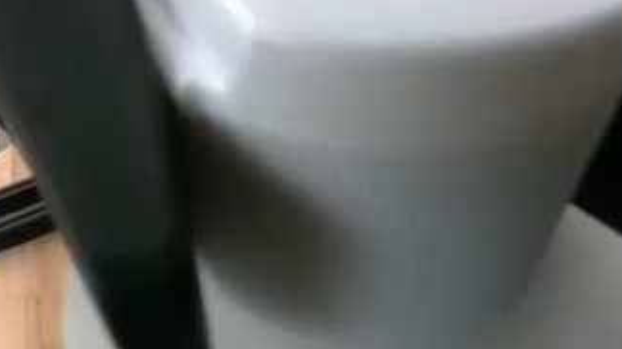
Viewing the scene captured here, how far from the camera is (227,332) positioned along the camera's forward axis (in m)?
0.054

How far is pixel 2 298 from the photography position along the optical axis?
50.2cm

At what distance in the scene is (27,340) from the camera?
459mm

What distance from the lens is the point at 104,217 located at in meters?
0.031

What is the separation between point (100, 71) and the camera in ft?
0.104

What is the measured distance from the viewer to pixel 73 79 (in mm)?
31

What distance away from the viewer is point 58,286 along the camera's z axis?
0.499 meters
